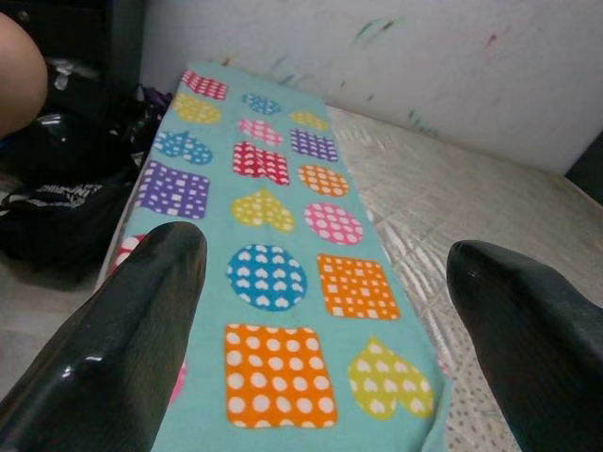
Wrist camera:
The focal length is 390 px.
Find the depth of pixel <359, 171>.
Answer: 103.2 centimetres
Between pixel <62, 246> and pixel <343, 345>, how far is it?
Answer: 66.2 centimetres
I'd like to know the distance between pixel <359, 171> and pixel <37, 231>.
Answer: 77.9 centimetres
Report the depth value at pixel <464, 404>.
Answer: 54.6 centimetres
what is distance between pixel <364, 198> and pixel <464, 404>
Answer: 50.3 centimetres
